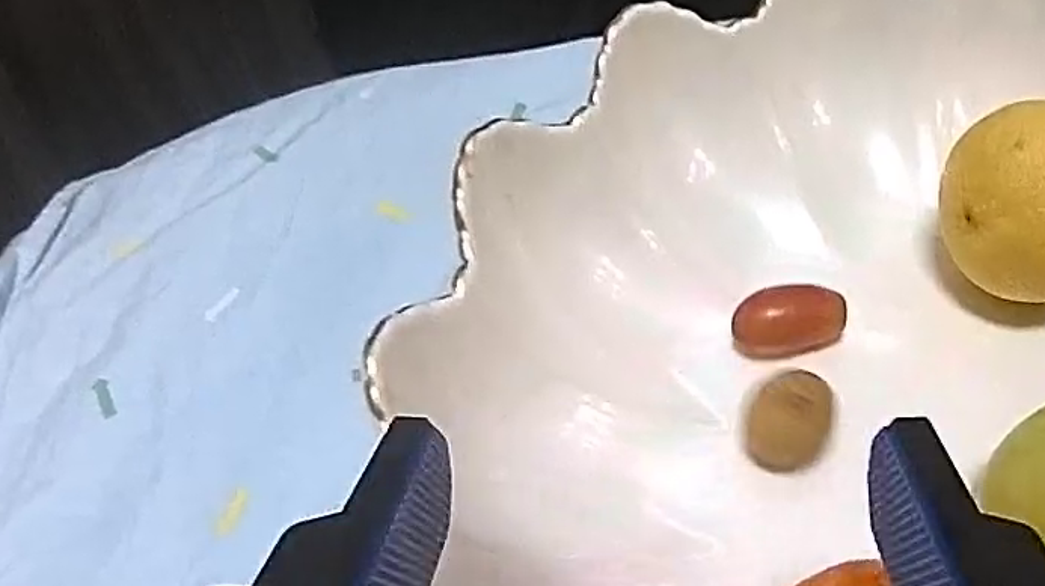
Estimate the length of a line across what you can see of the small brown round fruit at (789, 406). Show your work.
True size ≈ 2.4 cm
Endpoints: (789, 371), (789, 470)
Size in the image = 470 - 371 = 99 px
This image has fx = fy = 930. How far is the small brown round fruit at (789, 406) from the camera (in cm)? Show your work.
Distance = focal length × true size / size in the image = 930 × 2.4 / 99 = 22.5 cm
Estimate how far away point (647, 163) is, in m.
0.24
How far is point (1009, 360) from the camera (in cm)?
23.6
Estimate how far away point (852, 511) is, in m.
0.21
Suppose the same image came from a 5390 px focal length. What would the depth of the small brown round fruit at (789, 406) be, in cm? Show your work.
Distance = focal length × true size / size in the image = 5390 × 2.4 / 99 = 130.7 cm
